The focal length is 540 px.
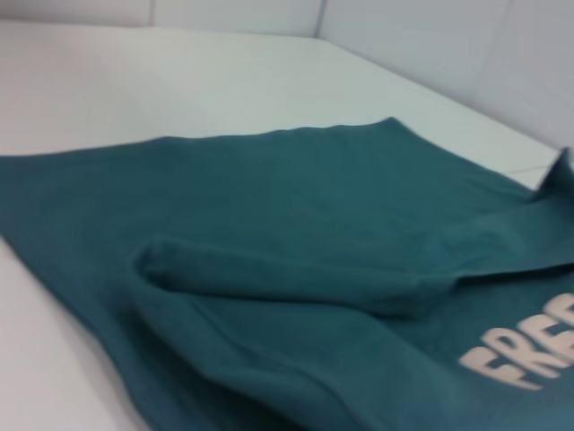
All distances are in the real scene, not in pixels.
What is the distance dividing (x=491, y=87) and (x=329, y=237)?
0.60m

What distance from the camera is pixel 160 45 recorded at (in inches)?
33.34

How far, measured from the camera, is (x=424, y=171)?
607mm

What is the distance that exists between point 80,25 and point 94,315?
675mm

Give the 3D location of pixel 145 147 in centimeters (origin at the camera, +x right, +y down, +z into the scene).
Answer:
(-12.6, -6.7, 51.0)

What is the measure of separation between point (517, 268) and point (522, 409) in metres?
0.15

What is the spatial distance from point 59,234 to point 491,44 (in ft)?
2.55

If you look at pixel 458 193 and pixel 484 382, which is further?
pixel 458 193

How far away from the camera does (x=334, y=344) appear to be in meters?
0.32

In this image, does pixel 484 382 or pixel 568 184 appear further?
pixel 568 184

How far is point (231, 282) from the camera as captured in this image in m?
0.35

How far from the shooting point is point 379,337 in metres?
0.34

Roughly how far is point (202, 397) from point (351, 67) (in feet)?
2.70

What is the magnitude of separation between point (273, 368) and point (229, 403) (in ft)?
0.10

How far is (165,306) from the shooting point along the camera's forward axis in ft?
1.04

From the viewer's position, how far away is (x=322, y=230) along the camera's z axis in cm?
44.4

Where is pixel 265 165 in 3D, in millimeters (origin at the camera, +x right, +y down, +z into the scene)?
(-15, -53, 534)

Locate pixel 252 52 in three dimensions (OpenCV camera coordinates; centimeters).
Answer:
(-4.8, -28.5, 93.7)

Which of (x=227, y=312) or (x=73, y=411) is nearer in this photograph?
(x=73, y=411)

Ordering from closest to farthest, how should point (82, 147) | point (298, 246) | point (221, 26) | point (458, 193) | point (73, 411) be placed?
1. point (73, 411)
2. point (298, 246)
3. point (82, 147)
4. point (458, 193)
5. point (221, 26)

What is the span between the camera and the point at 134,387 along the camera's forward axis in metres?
0.27

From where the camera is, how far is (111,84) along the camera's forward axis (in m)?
0.65

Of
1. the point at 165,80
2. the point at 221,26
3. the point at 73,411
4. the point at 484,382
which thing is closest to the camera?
the point at 73,411
